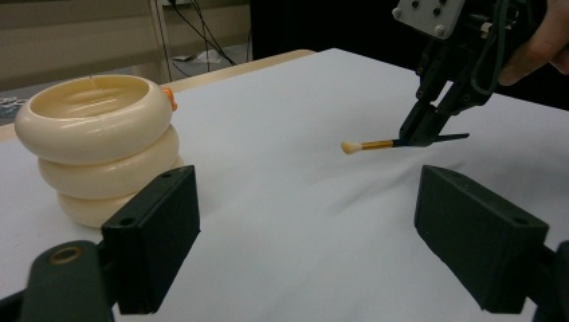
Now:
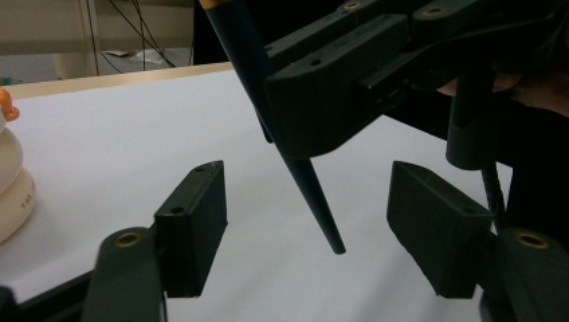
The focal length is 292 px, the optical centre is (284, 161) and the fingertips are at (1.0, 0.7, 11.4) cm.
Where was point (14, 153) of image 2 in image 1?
[172, 144]
